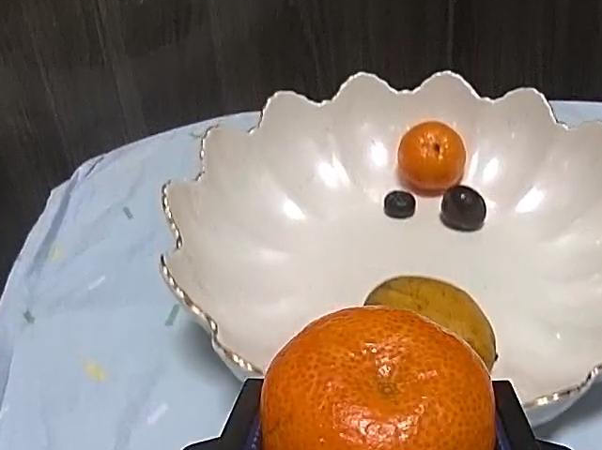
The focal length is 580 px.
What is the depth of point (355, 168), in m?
0.399
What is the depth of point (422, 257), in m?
0.354
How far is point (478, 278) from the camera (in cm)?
33.9
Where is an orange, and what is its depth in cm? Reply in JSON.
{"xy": [375, 408], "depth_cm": 9.2}
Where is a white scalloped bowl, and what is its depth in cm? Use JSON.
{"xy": [281, 231], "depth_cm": 36.1}
